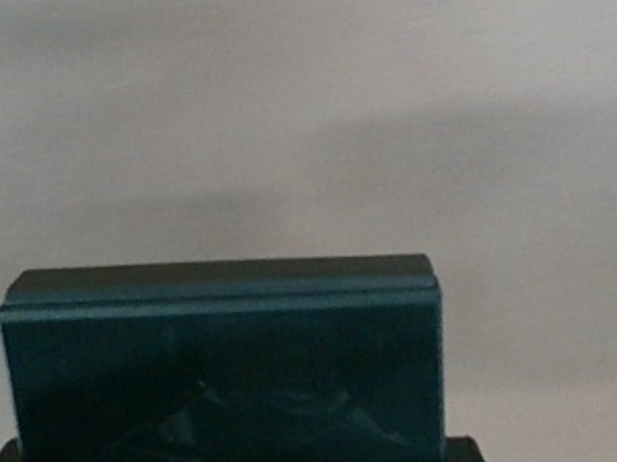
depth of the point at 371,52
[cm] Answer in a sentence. From the viewpoint of this photo, the point at 371,52 is 19.9 cm away.
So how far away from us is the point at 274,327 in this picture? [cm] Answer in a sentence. Along the camera's viewing axis, the point at 274,327 is 12.7 cm out.
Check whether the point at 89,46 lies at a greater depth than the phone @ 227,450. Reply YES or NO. YES
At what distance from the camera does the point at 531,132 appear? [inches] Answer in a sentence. From the viewpoint of this photo, the point at 531,132 is 8.1 in away.
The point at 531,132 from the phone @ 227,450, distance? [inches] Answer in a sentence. The distance separating the point at 531,132 and the phone @ 227,450 is roughly 4.7 in.
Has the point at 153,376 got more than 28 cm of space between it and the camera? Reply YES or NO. NO
